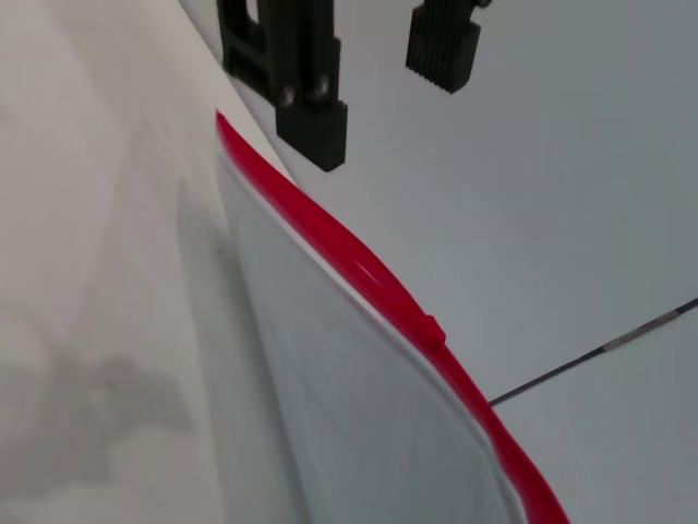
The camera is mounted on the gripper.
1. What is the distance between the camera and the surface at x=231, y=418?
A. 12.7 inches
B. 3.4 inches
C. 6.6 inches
A. 12.7 inches
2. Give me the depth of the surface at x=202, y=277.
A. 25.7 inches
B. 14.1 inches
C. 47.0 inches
B. 14.1 inches
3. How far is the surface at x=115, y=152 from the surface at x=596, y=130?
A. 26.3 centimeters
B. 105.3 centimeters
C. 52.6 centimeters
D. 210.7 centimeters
A. 26.3 centimeters
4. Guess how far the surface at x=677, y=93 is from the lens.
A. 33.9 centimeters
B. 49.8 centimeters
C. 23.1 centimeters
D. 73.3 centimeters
A. 33.9 centimeters
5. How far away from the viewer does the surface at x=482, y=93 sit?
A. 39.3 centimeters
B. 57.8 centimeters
A. 39.3 centimeters
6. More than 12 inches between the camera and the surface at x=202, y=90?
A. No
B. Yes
B. Yes
